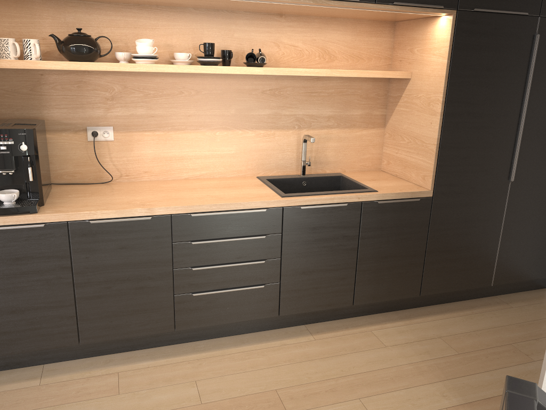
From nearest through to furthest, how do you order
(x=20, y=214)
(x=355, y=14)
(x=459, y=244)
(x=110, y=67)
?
1. (x=20, y=214)
2. (x=110, y=67)
3. (x=355, y=14)
4. (x=459, y=244)

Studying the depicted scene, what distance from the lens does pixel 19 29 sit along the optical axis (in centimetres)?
253

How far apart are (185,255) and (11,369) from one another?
107cm

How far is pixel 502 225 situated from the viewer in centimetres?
323

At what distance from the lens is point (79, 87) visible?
8.86 ft

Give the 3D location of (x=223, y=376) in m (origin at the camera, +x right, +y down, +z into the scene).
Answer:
(-0.26, 0.90, 2.48)

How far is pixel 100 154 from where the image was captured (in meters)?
2.84

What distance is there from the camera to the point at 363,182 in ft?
10.2

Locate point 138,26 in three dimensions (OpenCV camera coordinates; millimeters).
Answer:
(-772, -1019, 2710)

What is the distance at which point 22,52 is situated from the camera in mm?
2565

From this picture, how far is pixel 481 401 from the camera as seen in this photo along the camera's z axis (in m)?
2.35

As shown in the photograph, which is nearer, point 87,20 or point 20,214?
point 20,214

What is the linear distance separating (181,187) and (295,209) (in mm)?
707

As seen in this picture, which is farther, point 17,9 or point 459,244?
point 459,244

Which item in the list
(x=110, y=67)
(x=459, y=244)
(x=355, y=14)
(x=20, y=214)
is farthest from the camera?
(x=459, y=244)

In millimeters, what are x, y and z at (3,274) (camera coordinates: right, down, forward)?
(-1301, 334, 2287)

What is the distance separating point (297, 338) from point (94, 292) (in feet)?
3.91

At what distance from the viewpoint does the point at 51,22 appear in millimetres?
2570

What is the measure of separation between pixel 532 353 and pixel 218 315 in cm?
185

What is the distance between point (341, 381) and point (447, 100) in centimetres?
172

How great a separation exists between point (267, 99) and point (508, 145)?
1.59 metres

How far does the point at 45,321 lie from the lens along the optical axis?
241 cm
